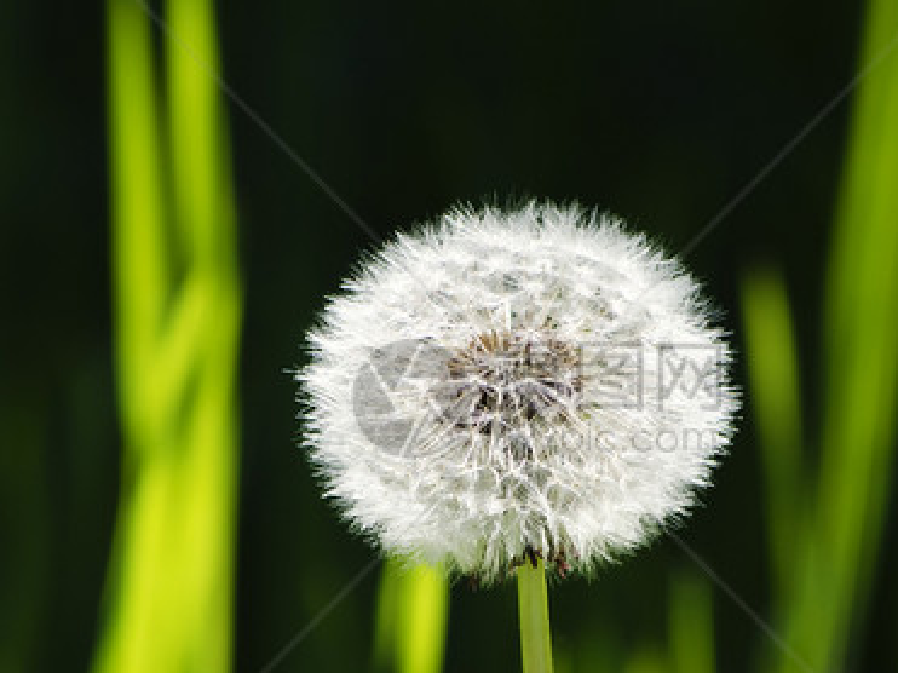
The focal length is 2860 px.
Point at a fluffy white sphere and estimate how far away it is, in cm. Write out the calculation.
Pixel: (514, 393)
Edge pixels: (306, 407), (727, 374)
Size in pixels = sqrt((727 - 306)**2 + (407 - 374)**2) = 422 px
Real size ~ 4.2 cm
Distance from the camera = focal length * real size / size in pixels = 2860 * 4.2 / 422 = 28.5 cm
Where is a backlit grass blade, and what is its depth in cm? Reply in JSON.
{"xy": [850, 381], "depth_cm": 37.8}
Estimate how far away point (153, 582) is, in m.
0.34
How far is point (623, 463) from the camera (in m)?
0.28
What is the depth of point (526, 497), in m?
0.27
